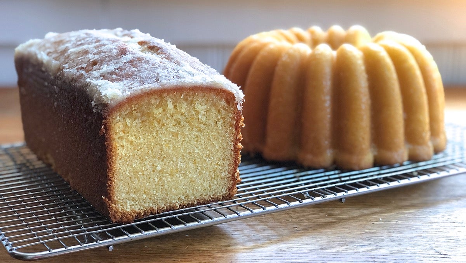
The camera is separated from the cut end of loaf by 23 inches.
Relative to the camera, point <9, 208> sits at a depth of 24 inches.
Point <194, 207> has a depth from the camera of 24 inches.
The scene depth at point <404, 216> is 25 inches.
In this image, the depth of point <183, 143> is roughly 23 inches.
